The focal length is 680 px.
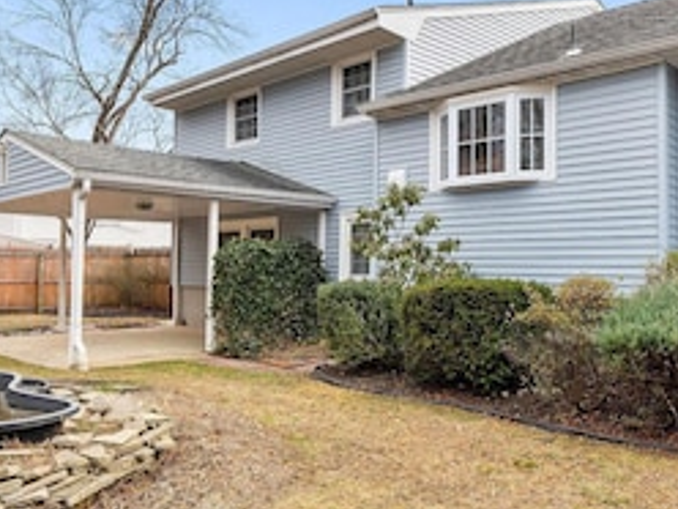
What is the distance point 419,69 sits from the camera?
38.1 ft

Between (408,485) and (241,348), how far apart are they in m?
6.56

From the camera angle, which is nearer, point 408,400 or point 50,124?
point 408,400

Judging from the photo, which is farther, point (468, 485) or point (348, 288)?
point (348, 288)

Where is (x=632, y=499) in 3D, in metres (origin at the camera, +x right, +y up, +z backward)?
(1.86, -1.54, -4.24)

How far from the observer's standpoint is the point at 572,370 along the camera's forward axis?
20.6 feet

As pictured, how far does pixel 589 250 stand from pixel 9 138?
9151 mm

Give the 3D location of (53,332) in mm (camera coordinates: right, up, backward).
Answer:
(-5987, -1641, -14621)

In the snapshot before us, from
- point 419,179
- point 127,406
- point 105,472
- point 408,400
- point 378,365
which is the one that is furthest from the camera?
point 419,179

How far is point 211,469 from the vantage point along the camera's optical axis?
4.74 metres

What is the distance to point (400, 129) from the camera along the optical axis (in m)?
11.3

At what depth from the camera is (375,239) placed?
398 inches

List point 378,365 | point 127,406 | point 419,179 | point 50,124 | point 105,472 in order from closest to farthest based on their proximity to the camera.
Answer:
point 105,472 → point 127,406 → point 378,365 → point 419,179 → point 50,124

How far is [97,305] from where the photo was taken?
2041 cm

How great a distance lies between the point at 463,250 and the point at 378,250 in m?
1.31

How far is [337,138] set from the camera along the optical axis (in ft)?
41.3

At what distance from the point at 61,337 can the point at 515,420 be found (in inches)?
395

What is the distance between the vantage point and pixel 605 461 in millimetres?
5078

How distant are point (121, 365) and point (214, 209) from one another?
2999 millimetres

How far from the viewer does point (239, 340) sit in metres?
10.8

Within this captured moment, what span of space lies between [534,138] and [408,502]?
657 cm

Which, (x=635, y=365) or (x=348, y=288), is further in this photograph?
(x=348, y=288)

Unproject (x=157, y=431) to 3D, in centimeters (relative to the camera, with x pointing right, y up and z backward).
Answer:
(-128, -126, -492)
